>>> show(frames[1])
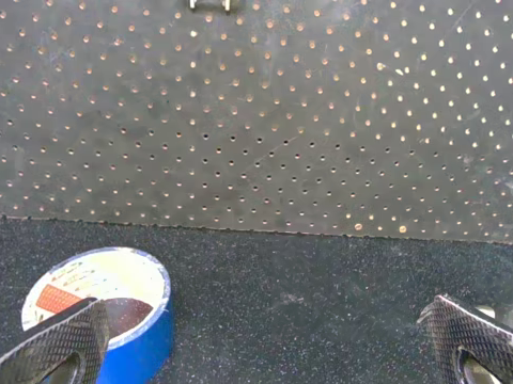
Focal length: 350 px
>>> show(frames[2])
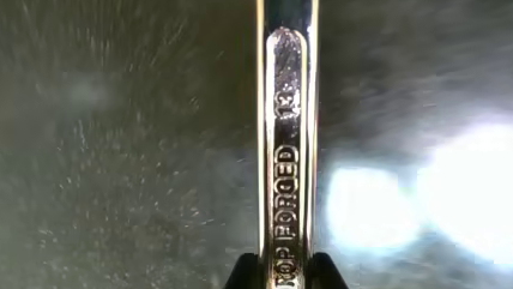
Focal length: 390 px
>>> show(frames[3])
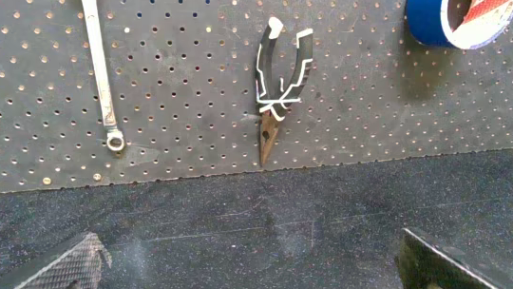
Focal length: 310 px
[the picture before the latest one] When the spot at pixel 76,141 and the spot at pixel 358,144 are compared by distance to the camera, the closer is the spot at pixel 358,144.
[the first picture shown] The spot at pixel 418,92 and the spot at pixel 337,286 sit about 0.188 meters from each other.
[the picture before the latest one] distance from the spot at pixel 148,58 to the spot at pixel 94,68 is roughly 0.031 meters
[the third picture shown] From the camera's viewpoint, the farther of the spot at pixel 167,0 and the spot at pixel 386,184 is the spot at pixel 386,184.
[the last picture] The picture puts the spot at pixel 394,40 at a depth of 0.350 meters.
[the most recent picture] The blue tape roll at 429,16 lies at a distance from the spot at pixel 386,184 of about 0.191 meters.
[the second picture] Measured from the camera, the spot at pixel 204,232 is 0.209 meters away.
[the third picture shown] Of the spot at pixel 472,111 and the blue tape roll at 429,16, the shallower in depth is the blue tape roll at 429,16.
